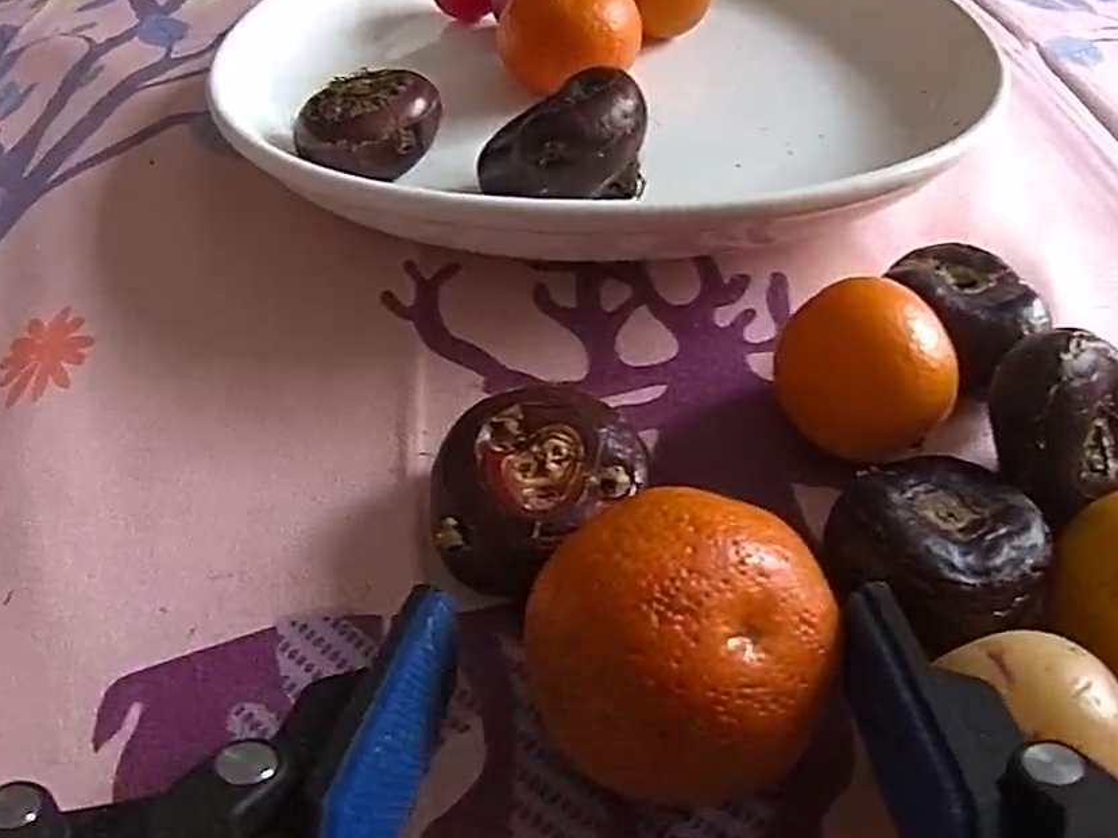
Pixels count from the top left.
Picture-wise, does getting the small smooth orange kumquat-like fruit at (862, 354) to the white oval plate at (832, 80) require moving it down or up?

Up

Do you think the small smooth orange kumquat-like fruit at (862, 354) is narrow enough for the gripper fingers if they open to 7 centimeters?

Yes

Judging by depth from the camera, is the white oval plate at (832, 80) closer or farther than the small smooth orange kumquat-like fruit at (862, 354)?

Farther

